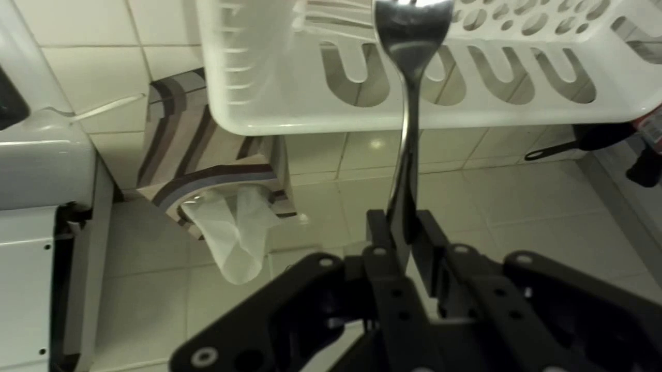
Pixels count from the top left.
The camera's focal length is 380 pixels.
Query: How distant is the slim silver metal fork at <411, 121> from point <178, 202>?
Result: approximately 262 mm
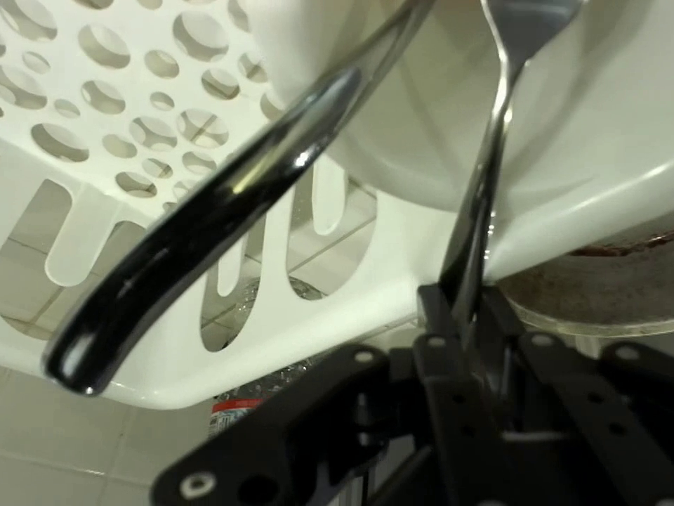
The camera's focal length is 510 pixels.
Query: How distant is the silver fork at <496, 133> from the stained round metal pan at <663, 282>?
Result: approximately 218 mm
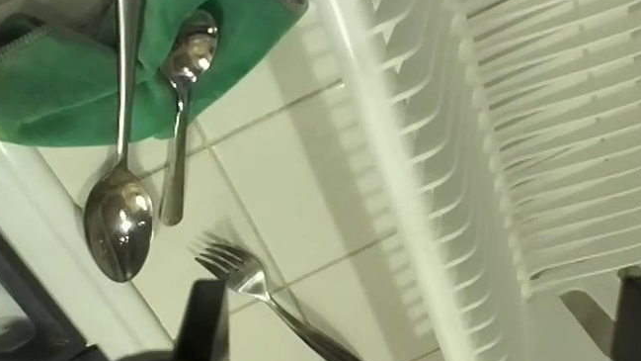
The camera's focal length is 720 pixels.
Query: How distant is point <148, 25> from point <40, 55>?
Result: approximately 52 mm
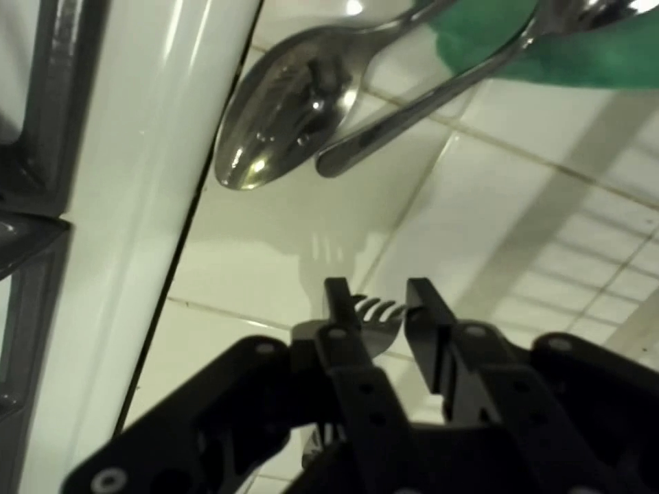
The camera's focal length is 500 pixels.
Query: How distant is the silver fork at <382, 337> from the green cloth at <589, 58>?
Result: approximately 114 mm
